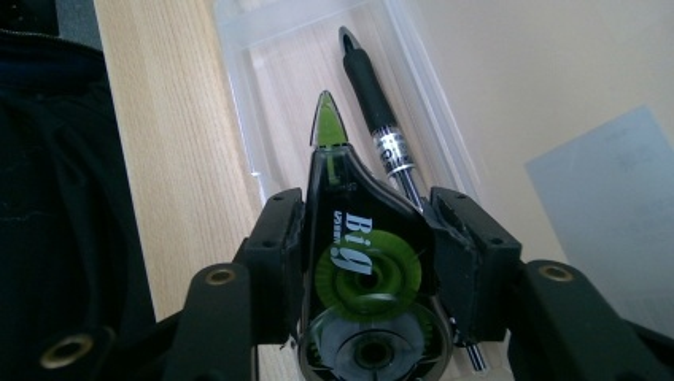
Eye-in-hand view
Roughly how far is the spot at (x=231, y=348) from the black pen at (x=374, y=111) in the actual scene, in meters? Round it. 0.11 m
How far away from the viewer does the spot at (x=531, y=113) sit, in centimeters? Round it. 14 cm
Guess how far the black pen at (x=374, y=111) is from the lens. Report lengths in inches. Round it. 6 in
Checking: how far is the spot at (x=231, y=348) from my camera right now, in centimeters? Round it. 5 cm
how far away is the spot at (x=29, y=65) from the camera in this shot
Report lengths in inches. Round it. 11 in
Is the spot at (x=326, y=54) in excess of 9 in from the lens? No
